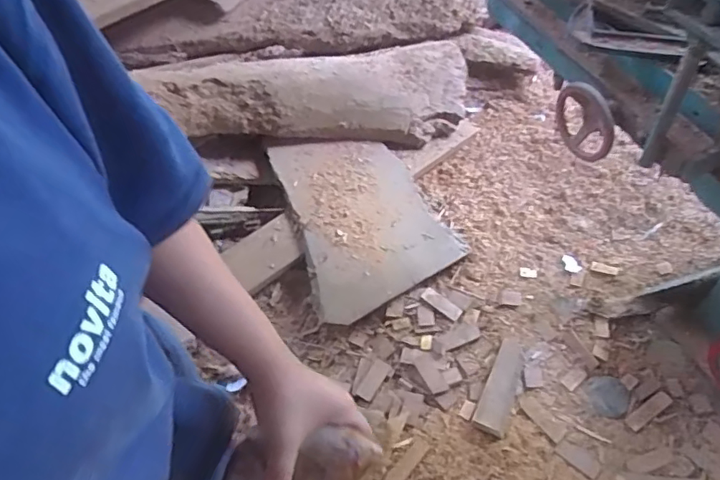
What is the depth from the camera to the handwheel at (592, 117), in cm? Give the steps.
Opposite edges: (585, 82), (585, 161)
Physical span across the line of sight ≈ 13.1 cm
Apparent span = 161 - 82 = 79 px
Focal length ≈ 550 px
Distance from the camera = focal length * physical span / apparent span = 550 * 13.1 / 79 = 91.2 cm
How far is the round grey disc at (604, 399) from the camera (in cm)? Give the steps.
Opposite edges: (583, 392), (630, 392)
Physical span across the line of sight ≈ 11.5 cm
Apparent span = 630 - 583 = 47 px
Distance from the camera = focal length * physical span / apparent span = 550 * 11.5 / 47 = 134.6 cm
